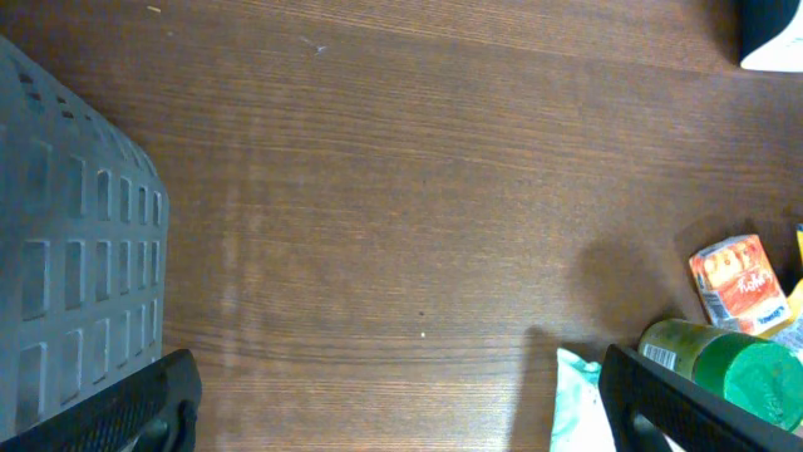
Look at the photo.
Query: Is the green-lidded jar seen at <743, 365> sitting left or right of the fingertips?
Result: right
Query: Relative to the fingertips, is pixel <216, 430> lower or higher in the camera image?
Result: lower
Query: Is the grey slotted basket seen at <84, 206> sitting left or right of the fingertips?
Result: left
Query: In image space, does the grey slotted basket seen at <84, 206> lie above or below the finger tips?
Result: above
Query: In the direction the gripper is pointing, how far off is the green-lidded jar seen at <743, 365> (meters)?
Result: 0.130 meters
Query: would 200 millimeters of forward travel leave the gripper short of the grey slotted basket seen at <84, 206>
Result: no
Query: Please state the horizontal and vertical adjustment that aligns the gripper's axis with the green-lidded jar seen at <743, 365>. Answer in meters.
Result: right by 0.227 meters, then down by 0.129 meters
